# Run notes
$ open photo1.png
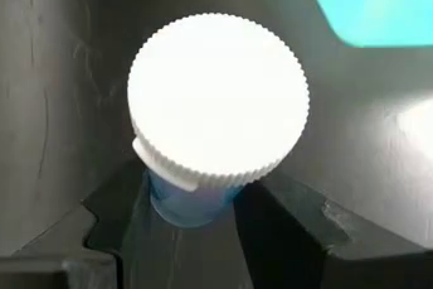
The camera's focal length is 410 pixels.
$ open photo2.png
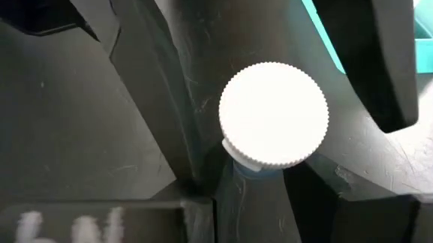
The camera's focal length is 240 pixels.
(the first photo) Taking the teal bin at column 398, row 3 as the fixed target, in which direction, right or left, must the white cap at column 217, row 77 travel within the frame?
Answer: right
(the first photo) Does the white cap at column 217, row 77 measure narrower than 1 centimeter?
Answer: No
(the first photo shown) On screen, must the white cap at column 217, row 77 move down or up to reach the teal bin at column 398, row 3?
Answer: up
